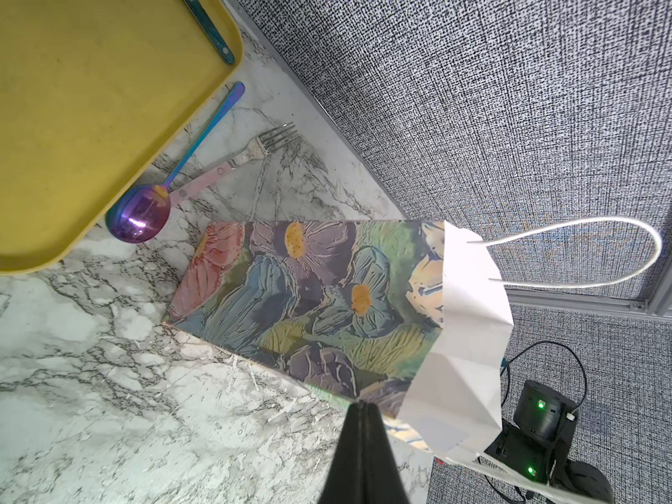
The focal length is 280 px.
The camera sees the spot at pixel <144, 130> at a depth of 27.7 cm.
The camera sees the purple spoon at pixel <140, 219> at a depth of 26.8 cm.
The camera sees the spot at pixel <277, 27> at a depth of 39.0 cm.
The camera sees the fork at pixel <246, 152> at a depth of 35.1 cm.
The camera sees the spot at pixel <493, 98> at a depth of 37.3 cm.
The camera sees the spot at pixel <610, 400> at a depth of 64.5 cm.
